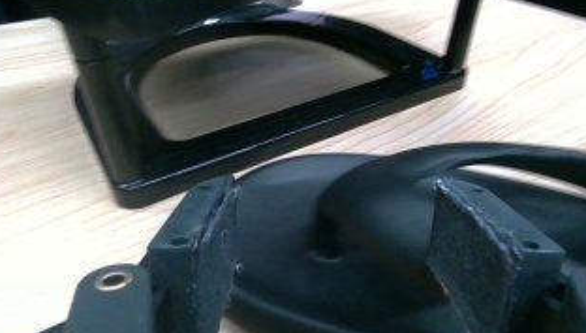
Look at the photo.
distance from camera to pixel 109,2?
15.1 centimeters
Please report the distance between the lens and pixel 188,256.
6.9 centimeters
Which sits in front relative to the camera, pixel 316,59 or pixel 438,123?
Pixel 438,123
If I'm looking through this camera, how far away is pixel 530,8?
48.9 centimeters
Is pixel 228,322 less than 10 centimeters out from the lens? Reply YES or NO.
NO
distance from pixel 316,59 to pixel 504,79?
15.7 centimeters
